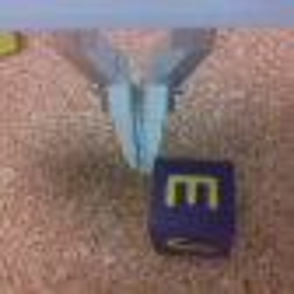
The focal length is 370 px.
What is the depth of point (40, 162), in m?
0.210
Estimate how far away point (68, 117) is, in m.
0.224
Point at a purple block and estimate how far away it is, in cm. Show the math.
Position in the image: (194, 211)
Edges: (152, 206), (232, 206)
Size in the image = 232 − 152 = 80 px
True size ≈ 3.3 cm
Distance from the camera = focal length × true size ÷ size in the image = 370 × 3.3 ÷ 80 = 15.3 cm
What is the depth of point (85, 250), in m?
0.182
